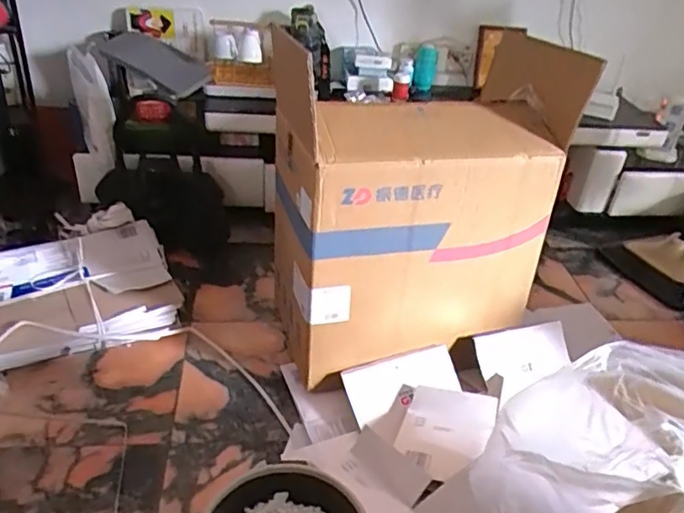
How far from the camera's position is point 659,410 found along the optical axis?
2.141 ft

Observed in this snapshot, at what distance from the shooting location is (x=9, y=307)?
4.258 feet

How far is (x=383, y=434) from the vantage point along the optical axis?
3.724 ft

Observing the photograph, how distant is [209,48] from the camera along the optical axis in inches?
71.44

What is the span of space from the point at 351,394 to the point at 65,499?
584 millimetres

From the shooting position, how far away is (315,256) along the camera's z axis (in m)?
1.12

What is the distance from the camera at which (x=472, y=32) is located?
6.638ft

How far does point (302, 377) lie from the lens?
4.409ft

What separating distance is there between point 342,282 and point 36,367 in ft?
2.33

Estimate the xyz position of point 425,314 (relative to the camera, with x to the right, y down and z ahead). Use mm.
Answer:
(185, 128, 1273)

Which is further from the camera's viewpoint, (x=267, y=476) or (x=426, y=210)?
(x=426, y=210)

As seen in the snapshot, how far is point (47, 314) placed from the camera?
4.178ft

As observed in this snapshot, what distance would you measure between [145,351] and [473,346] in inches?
30.29

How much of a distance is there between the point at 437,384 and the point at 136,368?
68.2cm

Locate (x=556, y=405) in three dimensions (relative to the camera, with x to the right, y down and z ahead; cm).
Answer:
(28.3, 19.7, 75.6)

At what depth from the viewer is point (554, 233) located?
1.94 meters

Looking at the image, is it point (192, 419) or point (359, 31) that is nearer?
point (192, 419)

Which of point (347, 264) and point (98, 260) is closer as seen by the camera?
point (347, 264)

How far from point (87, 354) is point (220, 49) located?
3.309 ft

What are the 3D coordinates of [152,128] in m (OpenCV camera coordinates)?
(-0.544, -0.369, 1.646)

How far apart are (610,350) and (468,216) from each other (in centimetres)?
47.2

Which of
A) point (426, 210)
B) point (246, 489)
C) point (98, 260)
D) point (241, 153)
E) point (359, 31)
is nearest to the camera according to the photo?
point (246, 489)

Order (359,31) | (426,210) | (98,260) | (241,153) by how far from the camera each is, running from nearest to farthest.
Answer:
1. (426,210)
2. (98,260)
3. (241,153)
4. (359,31)
